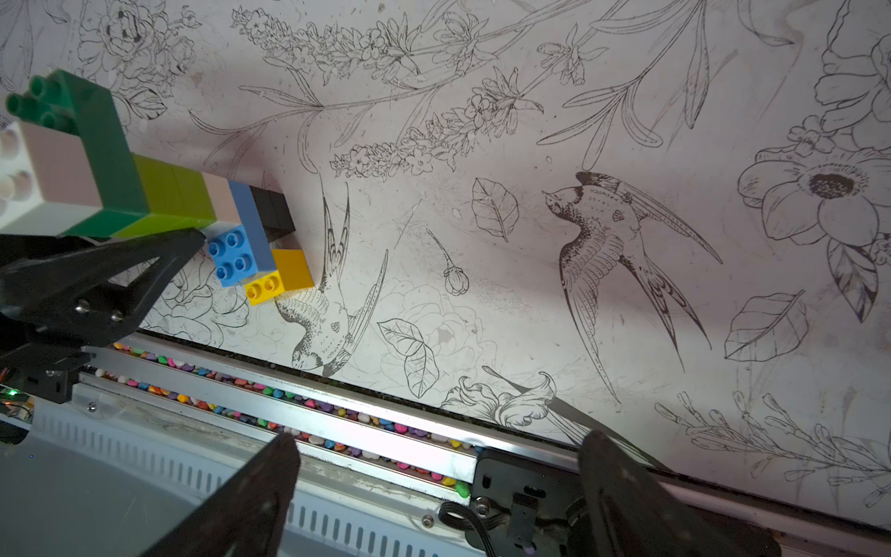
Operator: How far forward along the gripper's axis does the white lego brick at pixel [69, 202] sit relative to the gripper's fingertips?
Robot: 2.6 inches.
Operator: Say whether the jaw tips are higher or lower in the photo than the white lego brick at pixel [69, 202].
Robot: Lower.
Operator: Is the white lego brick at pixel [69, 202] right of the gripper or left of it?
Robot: Left.
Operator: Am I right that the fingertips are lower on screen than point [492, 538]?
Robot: No.
